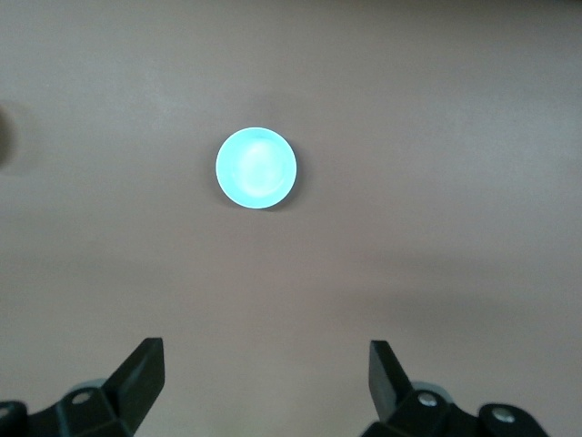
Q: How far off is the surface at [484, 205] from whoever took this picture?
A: 22.4 inches
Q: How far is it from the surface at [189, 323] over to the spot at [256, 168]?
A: 11.6 inches
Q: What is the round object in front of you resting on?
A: A plain, flat surface
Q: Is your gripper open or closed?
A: Your gripper is open, with its two fingers spread apart.
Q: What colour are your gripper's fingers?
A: Black
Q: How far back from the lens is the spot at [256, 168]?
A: 22.1 inches
